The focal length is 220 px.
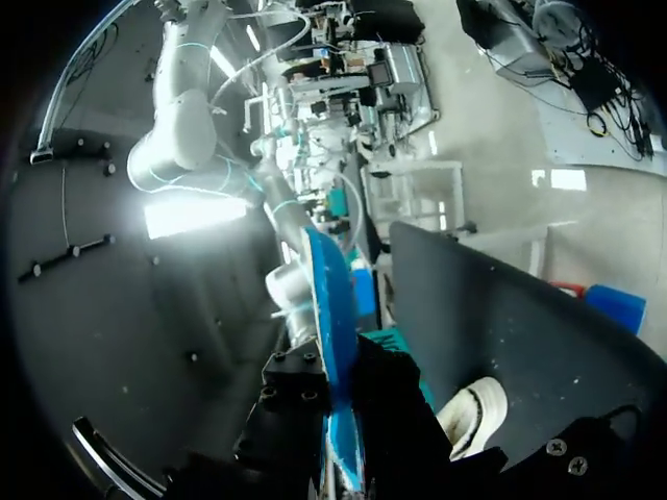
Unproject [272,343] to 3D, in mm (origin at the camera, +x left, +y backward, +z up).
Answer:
(1317, -3941, -1704)

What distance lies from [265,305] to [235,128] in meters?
4.113

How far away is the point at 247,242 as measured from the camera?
14.786 feet

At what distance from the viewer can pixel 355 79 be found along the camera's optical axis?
4.810ft

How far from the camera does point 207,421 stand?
2054 millimetres

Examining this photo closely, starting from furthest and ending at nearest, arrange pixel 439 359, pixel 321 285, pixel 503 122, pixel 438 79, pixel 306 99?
pixel 306 99
pixel 438 79
pixel 503 122
pixel 439 359
pixel 321 285

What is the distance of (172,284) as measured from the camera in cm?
228.2

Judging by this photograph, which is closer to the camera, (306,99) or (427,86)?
(427,86)

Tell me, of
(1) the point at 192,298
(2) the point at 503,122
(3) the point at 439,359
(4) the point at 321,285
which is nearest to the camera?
(4) the point at 321,285

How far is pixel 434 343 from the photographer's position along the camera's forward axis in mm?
442

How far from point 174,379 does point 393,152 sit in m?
4.076

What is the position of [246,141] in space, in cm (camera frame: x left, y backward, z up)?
(208.1, -411.5, 256.6)

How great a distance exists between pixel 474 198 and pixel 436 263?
1.113 meters

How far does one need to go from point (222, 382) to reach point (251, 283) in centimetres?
224.6

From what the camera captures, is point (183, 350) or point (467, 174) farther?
point (183, 350)

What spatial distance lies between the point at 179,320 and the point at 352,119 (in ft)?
12.164

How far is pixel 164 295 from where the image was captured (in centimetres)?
209.8

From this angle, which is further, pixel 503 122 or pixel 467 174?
pixel 467 174

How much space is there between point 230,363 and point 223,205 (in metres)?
2.623

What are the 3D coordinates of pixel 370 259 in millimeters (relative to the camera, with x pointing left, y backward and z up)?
(-199, -1423, -24)

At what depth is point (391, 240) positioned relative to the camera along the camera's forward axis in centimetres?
72.6

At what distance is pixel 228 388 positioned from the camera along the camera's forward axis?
8.997 feet

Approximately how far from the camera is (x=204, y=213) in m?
2.149
